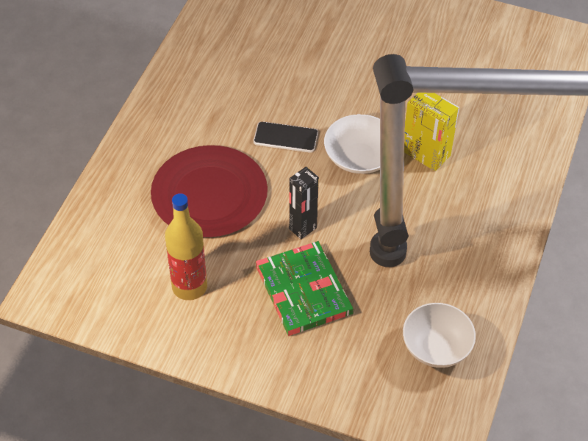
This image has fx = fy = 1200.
**How far into the scene is the box @ (303, 288), counting from the camera? Measure in m.**
2.53 metres

**The spot at pixel (191, 196) is how far from the camera? Measure in m.**
2.70 metres

**At what distance from the camera does the bowl @ (439, 334) appear? Measure in m.**
2.49 metres

**How far away does the spot at pixel (227, 201) sit from the point where this was shot? Measure in m.**
2.69 metres

**Along the viewing direction, how far away is the spot at pixel (191, 177)? Measure in m.**
2.73 metres

**what is distance of the spot at pixel (444, 128) to the camera
Measure in m.**
2.64 metres

**Distance of the spot at pixel (209, 184) from the lens? Measure in m.**
2.72 metres

